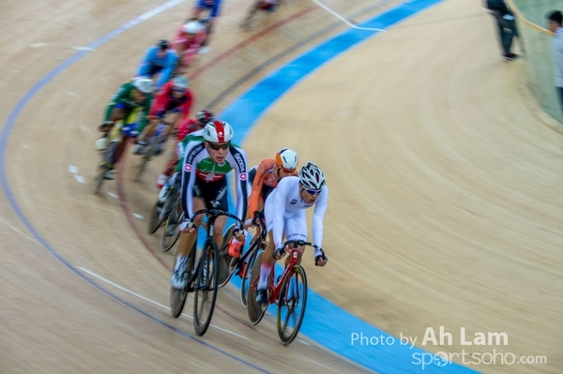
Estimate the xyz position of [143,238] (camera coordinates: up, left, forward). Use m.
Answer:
(-0.51, 1.37, 15.85)

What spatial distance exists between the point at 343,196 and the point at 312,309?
12.9 feet

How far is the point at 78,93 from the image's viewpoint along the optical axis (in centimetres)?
2217

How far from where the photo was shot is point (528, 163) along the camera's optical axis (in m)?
18.8

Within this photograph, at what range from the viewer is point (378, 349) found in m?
13.1

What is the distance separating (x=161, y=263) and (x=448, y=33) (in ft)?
43.2

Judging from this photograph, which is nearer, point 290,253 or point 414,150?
point 290,253

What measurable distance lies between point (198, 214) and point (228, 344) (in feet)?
3.29

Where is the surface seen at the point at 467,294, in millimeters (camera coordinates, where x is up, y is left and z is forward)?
(-974, -1681, 14477)

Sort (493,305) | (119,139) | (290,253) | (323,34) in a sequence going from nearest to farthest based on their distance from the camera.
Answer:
(290,253) < (493,305) < (119,139) < (323,34)

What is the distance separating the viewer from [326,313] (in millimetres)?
14062

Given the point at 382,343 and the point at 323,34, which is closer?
the point at 382,343

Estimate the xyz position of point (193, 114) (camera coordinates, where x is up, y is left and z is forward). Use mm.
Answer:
(991, 1203, 22000)

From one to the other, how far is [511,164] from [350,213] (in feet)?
8.43

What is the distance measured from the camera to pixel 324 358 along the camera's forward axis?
12.5m

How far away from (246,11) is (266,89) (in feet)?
15.4

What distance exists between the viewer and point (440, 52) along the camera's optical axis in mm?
25531

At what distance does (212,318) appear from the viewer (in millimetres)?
12977

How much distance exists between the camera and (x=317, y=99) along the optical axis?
910 inches

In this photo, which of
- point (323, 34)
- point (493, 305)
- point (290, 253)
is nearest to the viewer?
point (290, 253)

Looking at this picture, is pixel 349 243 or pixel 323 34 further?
pixel 323 34

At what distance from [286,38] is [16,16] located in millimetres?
4571

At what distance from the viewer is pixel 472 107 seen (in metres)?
21.5
